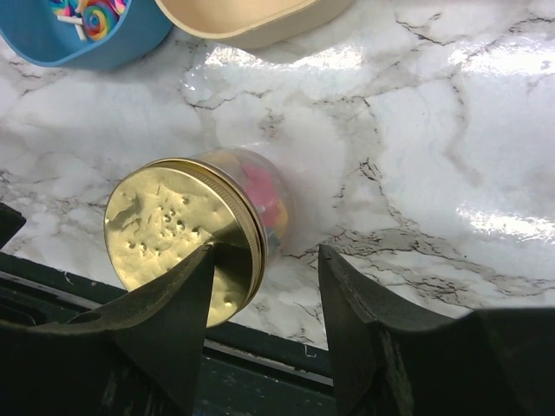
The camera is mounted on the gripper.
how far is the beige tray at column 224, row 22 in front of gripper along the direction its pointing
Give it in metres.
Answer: About 0.113 m.
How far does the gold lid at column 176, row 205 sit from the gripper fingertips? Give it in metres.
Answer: About 0.045 m.
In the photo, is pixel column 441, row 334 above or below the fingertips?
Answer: Below.
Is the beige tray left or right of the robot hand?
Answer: Left.
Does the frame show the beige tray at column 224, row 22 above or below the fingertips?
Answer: Above.
